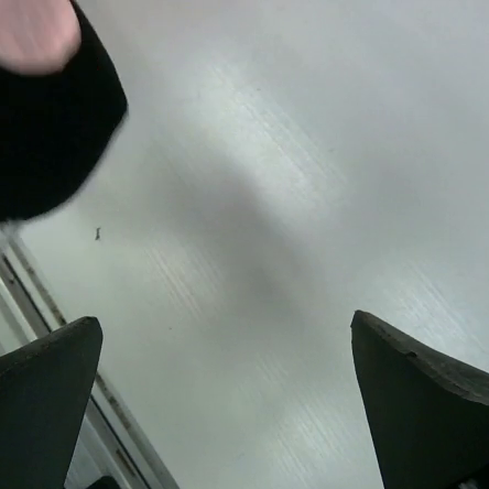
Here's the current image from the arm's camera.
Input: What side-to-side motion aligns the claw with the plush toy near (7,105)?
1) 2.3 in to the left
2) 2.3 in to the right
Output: 1
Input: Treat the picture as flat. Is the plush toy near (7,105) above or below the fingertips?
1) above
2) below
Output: 1
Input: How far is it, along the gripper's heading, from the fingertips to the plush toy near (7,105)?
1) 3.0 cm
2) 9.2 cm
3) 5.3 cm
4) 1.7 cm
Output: 1
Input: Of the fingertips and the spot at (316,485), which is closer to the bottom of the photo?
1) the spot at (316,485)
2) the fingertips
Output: 1
